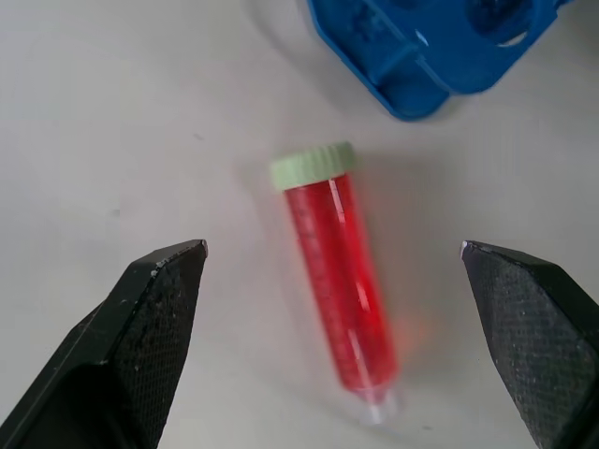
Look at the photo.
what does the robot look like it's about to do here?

pick up the tube

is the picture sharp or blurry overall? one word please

blurry

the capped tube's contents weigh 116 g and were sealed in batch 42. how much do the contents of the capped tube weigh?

116 g

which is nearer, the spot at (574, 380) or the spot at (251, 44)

the spot at (574, 380)

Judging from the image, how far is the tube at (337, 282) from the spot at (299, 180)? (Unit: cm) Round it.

approx. 4 centimetres

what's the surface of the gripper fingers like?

they have a fine dotted, grid-like texture.

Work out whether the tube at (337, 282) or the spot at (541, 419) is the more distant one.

the tube at (337, 282)

